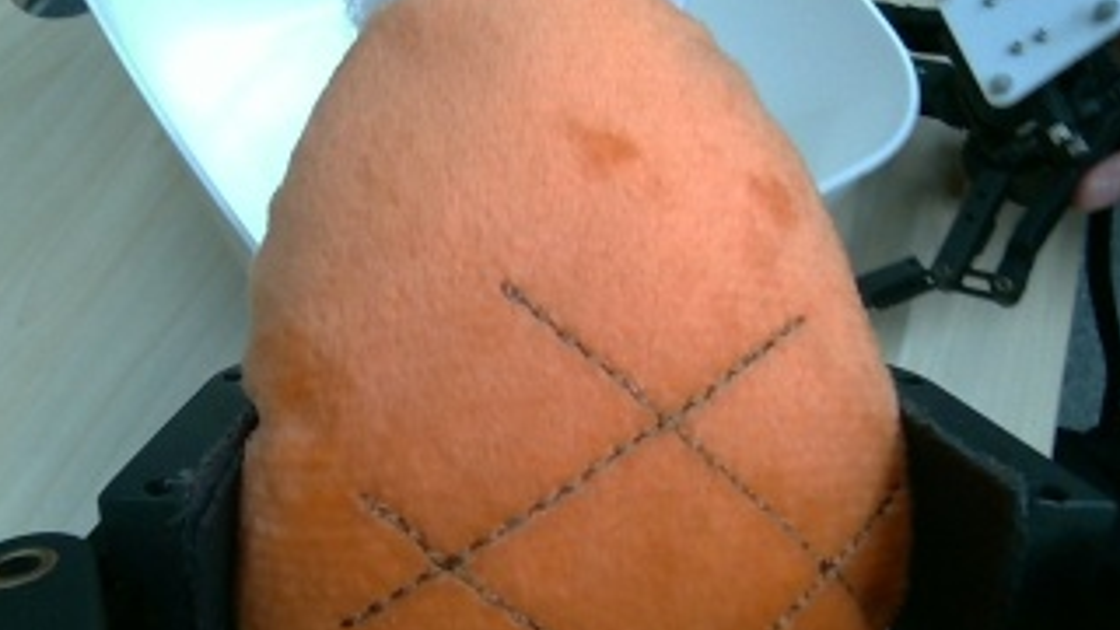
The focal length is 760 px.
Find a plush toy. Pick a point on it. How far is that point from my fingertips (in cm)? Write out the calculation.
Where the fingertips would meet: at (558, 404), depth ~ 11.4 cm
Plush toy: at (579, 509), depth ~ 6.6 cm
Forward = object depth - fingertip depth = 6.6 - 11.4 = -4.8 cm
Right of the fingertips ~ -0.2 cm
Down from the fingertips ~ 0.6 cm
Total distance = sqrt(forward**2 + right**2 + down**2) = sqrt((-4.8)**2 + (-0.2)**2 + 0.6**2) = 4.8 cm
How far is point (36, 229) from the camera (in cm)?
31.9
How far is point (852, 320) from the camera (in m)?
0.075
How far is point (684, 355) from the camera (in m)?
0.067
